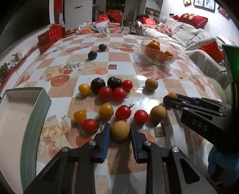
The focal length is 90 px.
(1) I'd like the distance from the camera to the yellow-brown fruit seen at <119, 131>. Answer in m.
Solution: 0.104 meters or so.
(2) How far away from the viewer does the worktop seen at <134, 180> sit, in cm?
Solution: 8.7 centimeters or so.
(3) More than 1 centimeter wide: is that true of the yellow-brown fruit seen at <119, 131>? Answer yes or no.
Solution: yes
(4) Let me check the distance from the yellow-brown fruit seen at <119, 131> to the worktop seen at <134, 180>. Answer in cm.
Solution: Looks like 7.3 centimeters.
